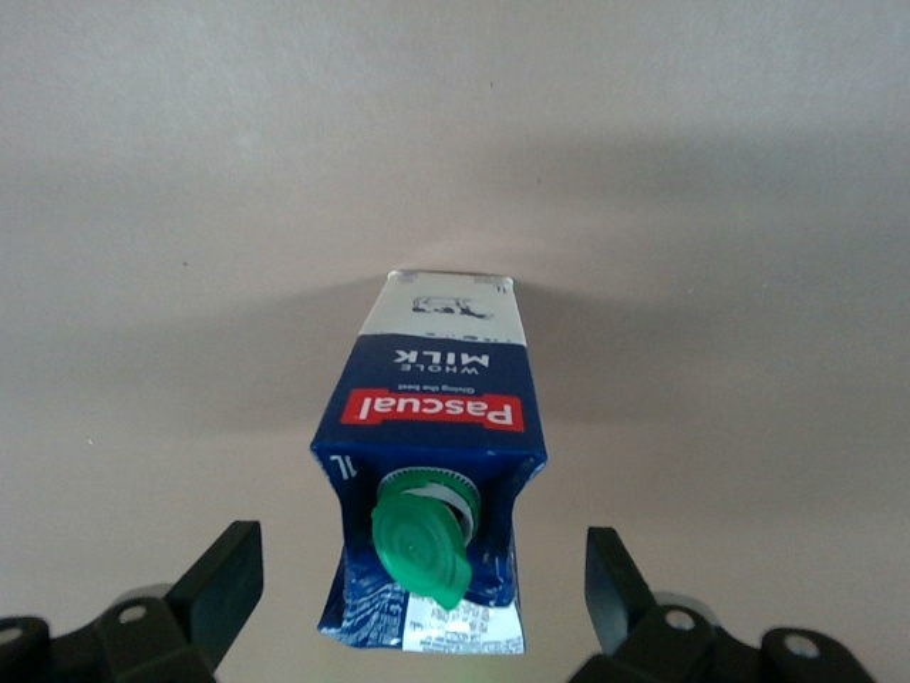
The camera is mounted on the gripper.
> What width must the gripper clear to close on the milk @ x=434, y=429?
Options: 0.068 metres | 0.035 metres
0.068 metres
